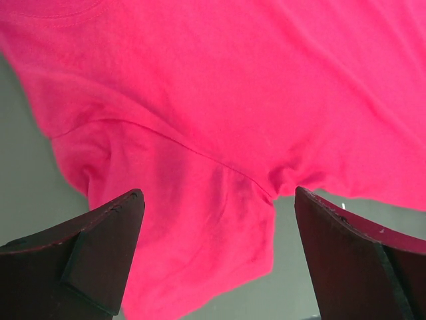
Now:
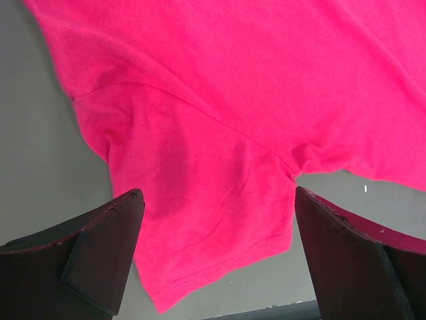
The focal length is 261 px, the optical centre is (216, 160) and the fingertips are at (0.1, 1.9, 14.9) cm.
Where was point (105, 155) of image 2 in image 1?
[84, 190]
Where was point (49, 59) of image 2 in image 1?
[27, 104]
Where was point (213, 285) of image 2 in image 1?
[198, 311]
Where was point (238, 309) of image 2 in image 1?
out of view
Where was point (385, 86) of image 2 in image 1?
[354, 108]
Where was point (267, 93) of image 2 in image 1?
[241, 122]
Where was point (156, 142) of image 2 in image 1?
[134, 174]
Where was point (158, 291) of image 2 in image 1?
out of view
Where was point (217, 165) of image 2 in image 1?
[195, 193]
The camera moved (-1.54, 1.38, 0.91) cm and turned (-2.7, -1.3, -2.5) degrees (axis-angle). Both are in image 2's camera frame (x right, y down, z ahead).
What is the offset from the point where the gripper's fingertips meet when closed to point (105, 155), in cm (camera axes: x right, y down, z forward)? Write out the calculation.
Same point in image 1: (84, 190)
Lens distortion: small
Without the rotation = (84, 190) rotated by (2.7, 1.3, 2.5) degrees = (91, 172)
Shift in y = 172 − 155 = 17 px
Pixels from centre = 172 − 160 = 12 px
Depth = (focal length × move down − pixels from centre × move ahead) ÷ shift = (261 × 1.38 − 12 × 0.91) ÷ 17 = (360.18 − 10.92) ÷ 17 = 349.26 ÷ 17 = 20.5 cm
Right of the camera = (x − centre x) × depth ÷ focal length = (105 − 216) × 20.5 ÷ 261 = -8.7 cm
Down from the camera = (y − centre y) × depth ÷ focal length = (155 − 160) × 20.5 ÷ 261 = -0.4 cm
From the fingertips = (right, down, depth) − fingertips = (-8.7, -0.4, 20.5) − (0.1, 1.9, 14.9) = (-8.8, -2.3, 5.6) cm
Is that point where the fingertips would close? no
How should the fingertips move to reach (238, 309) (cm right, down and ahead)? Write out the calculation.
Same point in image 1: out of view, so can't triangulate
Estimated depth ≈ 25.2 cm
Right of the camera = (x − centre x) × depth ÷ focal length = (238 − 216) × 25.2 ÷ 261 = 2.1 cm
Down from the camera = (y − centre y) × depth ÷ focal length = (309 − 160) × 25.2 ÷ 261 = 14.4 cm
From the fingertips = (right, down, depth) − fingertips = (2.1, 14.4, 25.2) − (0.1, 1.9, 14.9) = (2.0, 12.5, 10.3) cm
Is that point where the fingertips would close? no
